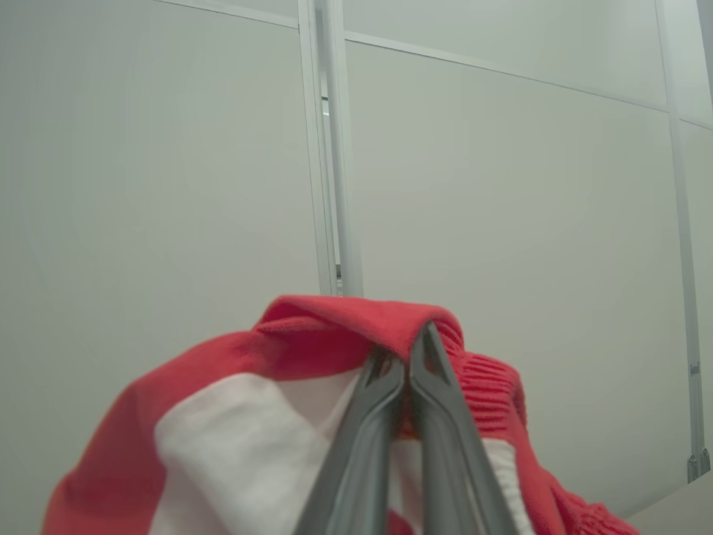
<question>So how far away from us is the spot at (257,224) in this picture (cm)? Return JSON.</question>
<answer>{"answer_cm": 60.6}</answer>
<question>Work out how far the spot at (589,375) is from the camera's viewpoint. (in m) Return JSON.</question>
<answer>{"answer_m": 0.776}</answer>
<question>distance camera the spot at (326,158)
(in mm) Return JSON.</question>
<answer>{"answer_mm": 637}</answer>
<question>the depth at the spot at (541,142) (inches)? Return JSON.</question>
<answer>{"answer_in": 30.1}</answer>
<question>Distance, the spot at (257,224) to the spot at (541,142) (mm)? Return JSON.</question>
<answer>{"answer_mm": 614}</answer>
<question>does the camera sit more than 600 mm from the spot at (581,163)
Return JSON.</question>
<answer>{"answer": true}</answer>
